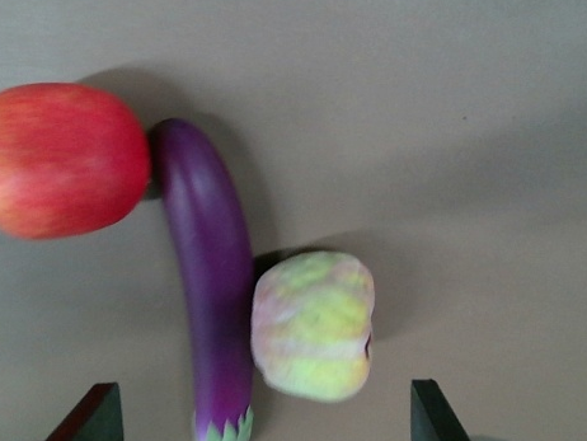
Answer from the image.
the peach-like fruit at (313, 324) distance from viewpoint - 24.1 cm
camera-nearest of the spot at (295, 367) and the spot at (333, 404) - the spot at (295, 367)
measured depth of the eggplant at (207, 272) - 25.7 cm
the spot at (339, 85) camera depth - 25.0 cm
